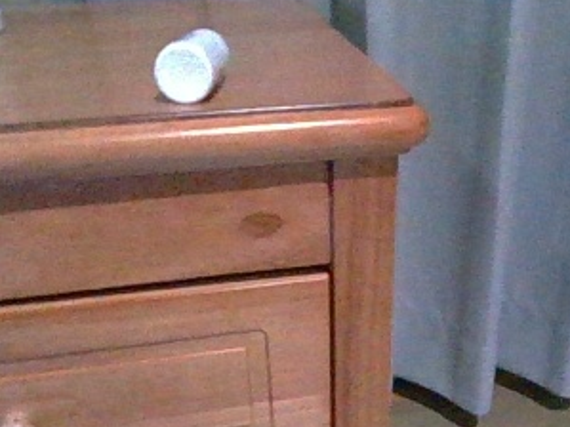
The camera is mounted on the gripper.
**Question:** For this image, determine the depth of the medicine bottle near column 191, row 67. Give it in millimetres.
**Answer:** 390 mm

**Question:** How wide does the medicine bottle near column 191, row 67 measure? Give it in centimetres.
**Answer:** 3 cm

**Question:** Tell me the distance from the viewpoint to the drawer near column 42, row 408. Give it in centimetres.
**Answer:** 45 cm

